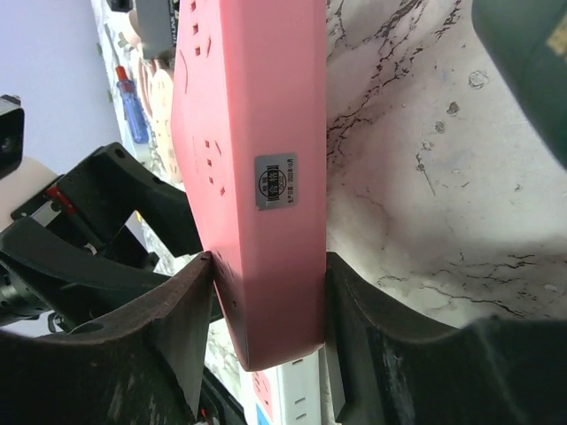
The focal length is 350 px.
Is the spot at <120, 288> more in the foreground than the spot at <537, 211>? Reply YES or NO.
NO
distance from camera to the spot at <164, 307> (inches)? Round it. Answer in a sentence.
The spot at <164, 307> sits 3 inches from the camera.
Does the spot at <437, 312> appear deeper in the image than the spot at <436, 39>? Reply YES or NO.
YES
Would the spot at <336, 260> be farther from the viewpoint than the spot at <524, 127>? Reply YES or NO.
YES
